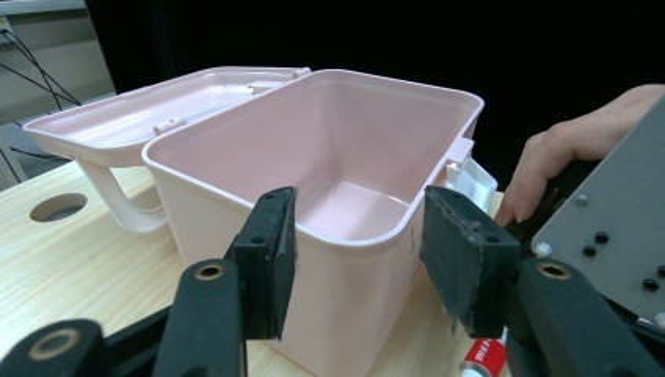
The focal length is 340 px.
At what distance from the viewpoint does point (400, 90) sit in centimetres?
31.3

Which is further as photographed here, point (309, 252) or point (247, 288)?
point (309, 252)

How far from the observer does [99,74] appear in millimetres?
1373

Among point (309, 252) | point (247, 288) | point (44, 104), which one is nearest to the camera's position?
point (247, 288)

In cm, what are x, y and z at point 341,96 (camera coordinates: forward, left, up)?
(34.6, -0.9, 9.3)

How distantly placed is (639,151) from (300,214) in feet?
0.91

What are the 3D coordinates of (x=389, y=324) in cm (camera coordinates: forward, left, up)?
(21.8, -3.7, -8.7)

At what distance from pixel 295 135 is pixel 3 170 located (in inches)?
59.65

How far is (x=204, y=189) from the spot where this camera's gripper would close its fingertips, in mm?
85

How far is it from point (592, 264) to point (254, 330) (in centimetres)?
12.9

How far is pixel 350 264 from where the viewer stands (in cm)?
13.8

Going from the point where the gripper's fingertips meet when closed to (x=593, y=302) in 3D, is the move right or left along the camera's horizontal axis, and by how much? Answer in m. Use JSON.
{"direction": "right", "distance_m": 0.033}

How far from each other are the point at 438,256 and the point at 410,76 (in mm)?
1017

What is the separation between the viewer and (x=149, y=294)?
264 millimetres

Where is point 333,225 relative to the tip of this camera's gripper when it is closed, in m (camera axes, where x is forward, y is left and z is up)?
(0.225, 0.009, -0.029)

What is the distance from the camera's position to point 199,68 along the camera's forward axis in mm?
1365

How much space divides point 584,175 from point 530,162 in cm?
2.3

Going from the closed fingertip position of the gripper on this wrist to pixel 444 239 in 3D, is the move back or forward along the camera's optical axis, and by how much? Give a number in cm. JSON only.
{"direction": "back", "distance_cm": 2.8}

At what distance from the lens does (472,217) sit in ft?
0.26

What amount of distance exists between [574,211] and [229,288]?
13.0 cm

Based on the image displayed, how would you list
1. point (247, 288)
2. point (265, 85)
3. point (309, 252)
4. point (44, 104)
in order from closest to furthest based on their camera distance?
point (247, 288), point (309, 252), point (265, 85), point (44, 104)

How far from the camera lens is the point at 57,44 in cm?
124.4

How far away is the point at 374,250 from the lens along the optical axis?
13.5cm

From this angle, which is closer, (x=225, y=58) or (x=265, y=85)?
(x=265, y=85)

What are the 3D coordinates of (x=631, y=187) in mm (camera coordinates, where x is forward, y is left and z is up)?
(119, -105, 0)

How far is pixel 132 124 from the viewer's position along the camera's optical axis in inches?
12.37

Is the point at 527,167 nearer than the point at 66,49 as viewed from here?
Yes
